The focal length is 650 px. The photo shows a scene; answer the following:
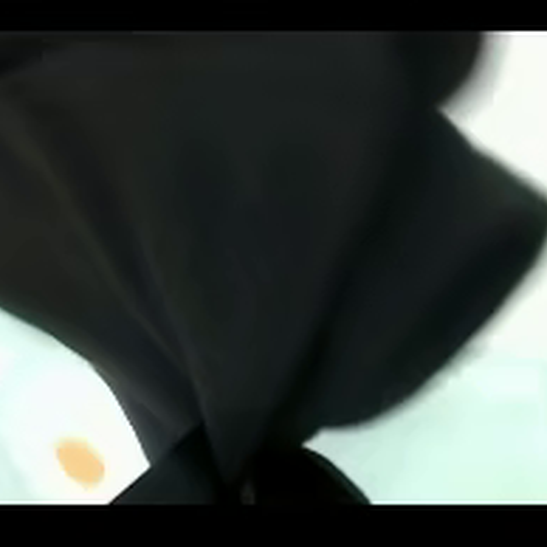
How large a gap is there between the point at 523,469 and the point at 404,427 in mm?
54

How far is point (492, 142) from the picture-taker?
25.9cm

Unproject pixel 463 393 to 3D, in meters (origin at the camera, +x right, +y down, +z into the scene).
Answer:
(0.086, 0.054, 0.297)

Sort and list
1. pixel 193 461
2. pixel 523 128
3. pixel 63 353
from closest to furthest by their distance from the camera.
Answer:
pixel 193 461 → pixel 523 128 → pixel 63 353

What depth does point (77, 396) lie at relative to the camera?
1.290 ft

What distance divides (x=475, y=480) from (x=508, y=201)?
5.33 inches

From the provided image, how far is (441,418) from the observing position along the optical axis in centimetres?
30.5

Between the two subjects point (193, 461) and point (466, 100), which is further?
point (466, 100)

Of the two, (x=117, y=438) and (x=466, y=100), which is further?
(x=117, y=438)

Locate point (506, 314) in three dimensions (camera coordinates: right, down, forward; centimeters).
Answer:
(9.6, 1.7, 27.5)

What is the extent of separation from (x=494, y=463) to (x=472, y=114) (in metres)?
0.157

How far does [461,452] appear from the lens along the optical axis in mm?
308

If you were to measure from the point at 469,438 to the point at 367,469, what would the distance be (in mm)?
55

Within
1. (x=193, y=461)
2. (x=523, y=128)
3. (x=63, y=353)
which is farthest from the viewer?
(x=63, y=353)

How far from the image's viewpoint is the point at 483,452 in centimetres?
30.3

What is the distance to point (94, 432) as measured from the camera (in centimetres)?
39.8

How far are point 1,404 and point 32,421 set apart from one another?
0.026 m

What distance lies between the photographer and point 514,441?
0.295m

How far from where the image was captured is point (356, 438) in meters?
0.325

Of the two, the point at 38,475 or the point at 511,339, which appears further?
the point at 38,475

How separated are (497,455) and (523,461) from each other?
1.1cm

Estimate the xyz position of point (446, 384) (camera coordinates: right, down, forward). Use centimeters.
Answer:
(7.8, 5.0, 29.5)

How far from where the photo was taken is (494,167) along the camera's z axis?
262 mm
